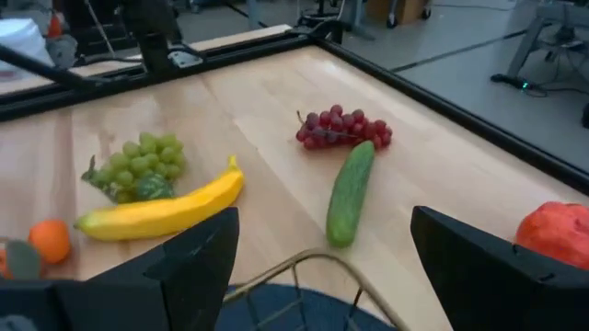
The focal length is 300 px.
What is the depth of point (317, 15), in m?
3.275
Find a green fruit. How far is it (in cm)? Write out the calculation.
Location: (154, 188)
Edges: (153, 175), (155, 199)
Size in the image = √((155 - 153)² + (199 - 175)²) = 24 px
Real size ≈ 2.8 cm
Distance from the camera = focal length · real size / size in the image = 300 · 2.8 / 24 = 35.0 cm
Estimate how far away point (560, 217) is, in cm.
26.7
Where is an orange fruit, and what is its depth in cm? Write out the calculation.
Location: (48, 233)
Edges: (46, 220), (52, 262)
Size in the image = √((52 - 46)² + (262 - 220)²) = 42 px
Real size ≈ 4.3 cm
Distance from the camera = focal length · real size / size in the image = 300 · 4.3 / 42 = 30.7 cm
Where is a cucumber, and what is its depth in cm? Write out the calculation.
Location: (348, 192)
Edges: (333, 189), (364, 196)
Size in the image = √((364 - 333)² + (196 - 189)²) = 32 px
Real size ≈ 3.4 cm
Distance from the camera = focal length · real size / size in the image = 300 · 3.4 / 32 = 31.9 cm
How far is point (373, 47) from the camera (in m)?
2.888
